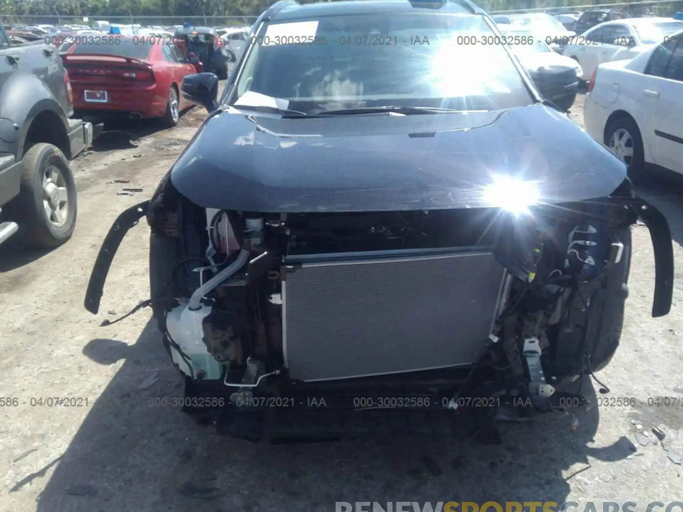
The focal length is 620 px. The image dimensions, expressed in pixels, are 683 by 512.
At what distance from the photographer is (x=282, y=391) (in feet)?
7.87

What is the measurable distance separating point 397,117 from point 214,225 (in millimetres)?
1050

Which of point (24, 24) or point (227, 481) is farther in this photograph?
point (24, 24)

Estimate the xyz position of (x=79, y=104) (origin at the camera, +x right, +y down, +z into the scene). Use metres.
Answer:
(-3.95, -2.28, 9.31)

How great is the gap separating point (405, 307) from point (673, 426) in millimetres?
1636

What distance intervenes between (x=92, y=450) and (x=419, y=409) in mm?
1547

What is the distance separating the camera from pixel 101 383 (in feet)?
10.9

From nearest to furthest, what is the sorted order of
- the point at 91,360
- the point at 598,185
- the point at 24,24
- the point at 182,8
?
the point at 598,185 → the point at 91,360 → the point at 24,24 → the point at 182,8

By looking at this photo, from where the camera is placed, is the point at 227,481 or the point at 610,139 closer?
the point at 227,481

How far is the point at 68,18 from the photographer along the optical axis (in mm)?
29410

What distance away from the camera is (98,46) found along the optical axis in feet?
32.1

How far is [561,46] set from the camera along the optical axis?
15.7m

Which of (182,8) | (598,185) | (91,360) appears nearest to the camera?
(598,185)

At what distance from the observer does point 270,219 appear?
7.20ft

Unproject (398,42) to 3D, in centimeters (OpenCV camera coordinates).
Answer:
(33, -124, 357)

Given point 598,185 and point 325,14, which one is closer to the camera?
point 598,185

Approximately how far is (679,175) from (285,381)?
4.75 meters

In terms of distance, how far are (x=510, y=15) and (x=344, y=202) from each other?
2006cm

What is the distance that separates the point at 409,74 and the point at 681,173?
348 cm

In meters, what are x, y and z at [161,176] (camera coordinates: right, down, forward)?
(-2.18, -0.96, 7.51)

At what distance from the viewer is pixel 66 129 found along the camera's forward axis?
550cm

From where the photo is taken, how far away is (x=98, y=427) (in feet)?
9.85

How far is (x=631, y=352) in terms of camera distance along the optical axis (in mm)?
3537
